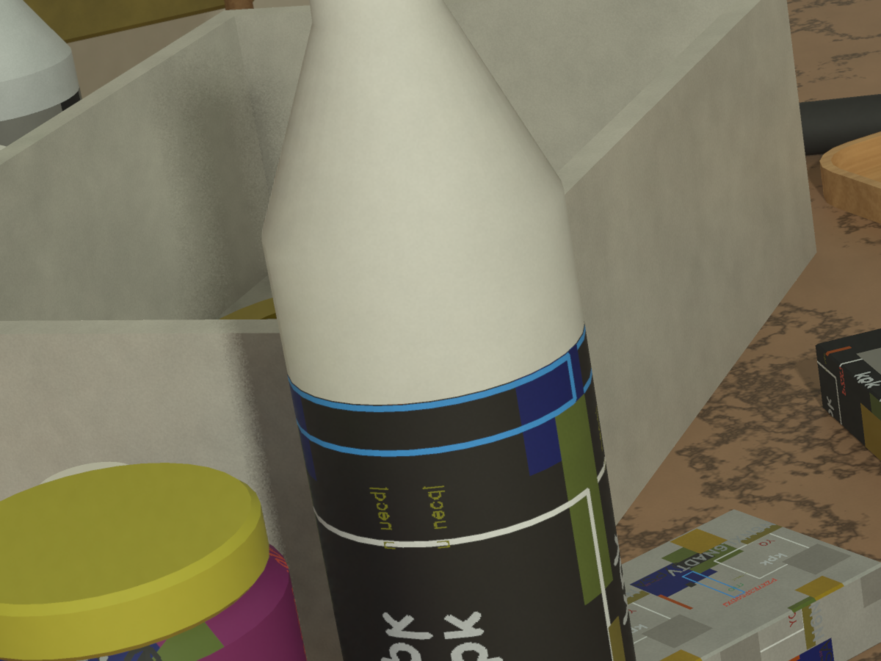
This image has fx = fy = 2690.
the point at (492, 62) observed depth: 115 centimetres
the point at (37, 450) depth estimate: 85 centimetres
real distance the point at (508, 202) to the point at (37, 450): 26 centimetres
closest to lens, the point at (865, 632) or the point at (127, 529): The point at (127, 529)
